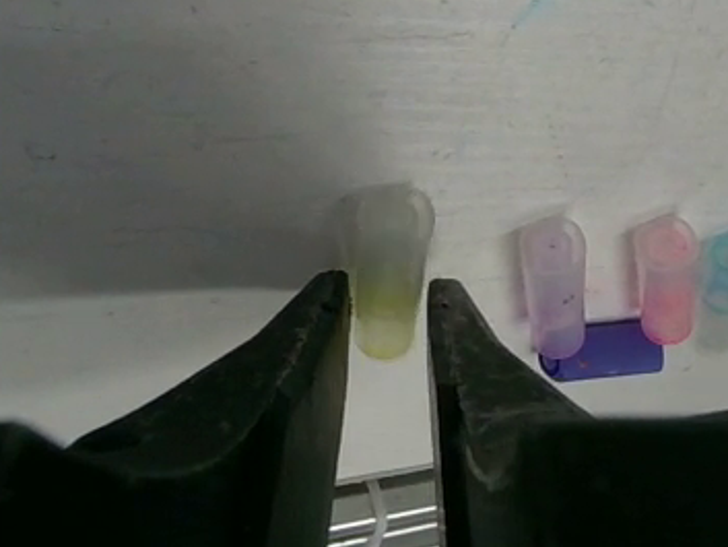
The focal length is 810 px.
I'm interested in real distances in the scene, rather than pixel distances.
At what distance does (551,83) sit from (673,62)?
0.86 inches

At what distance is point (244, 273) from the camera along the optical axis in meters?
0.146

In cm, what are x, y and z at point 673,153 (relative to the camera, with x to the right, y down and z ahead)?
(5.9, -2.3, 14.9)

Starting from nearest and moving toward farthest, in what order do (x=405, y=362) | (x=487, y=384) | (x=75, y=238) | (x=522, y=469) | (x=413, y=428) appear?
(x=522, y=469)
(x=487, y=384)
(x=75, y=238)
(x=405, y=362)
(x=413, y=428)

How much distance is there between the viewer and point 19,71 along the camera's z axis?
10.1 centimetres

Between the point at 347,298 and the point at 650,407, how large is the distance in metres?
0.145

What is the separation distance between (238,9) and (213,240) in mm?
46

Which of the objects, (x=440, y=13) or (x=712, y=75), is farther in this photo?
(x=712, y=75)

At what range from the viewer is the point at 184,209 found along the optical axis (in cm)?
12.9

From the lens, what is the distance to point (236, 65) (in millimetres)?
108

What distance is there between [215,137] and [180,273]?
1.28 inches

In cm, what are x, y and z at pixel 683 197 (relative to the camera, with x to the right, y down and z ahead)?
(6.6, -1.6, 16.2)

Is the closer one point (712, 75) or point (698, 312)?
point (712, 75)

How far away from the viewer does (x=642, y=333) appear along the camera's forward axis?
0.196 m

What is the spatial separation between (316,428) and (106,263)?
0.043 meters

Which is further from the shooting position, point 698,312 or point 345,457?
point 345,457

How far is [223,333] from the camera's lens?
0.161 metres

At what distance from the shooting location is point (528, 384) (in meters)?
0.093

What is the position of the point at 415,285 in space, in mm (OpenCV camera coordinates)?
(10, 2, 158)

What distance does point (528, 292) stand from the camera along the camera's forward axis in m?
0.167

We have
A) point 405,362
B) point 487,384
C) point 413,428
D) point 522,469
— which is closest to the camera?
point 522,469

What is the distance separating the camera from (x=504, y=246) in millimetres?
160

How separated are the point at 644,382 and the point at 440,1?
166 mm
